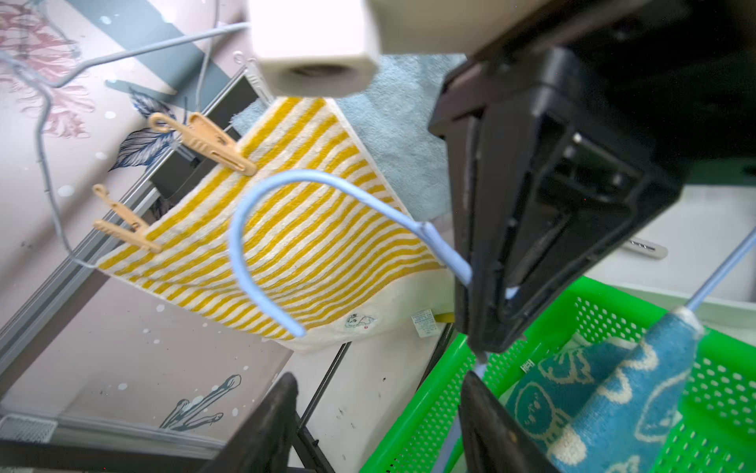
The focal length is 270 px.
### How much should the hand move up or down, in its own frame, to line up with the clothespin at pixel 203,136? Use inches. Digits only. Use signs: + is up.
2.2

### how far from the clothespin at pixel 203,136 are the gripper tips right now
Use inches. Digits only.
8.1

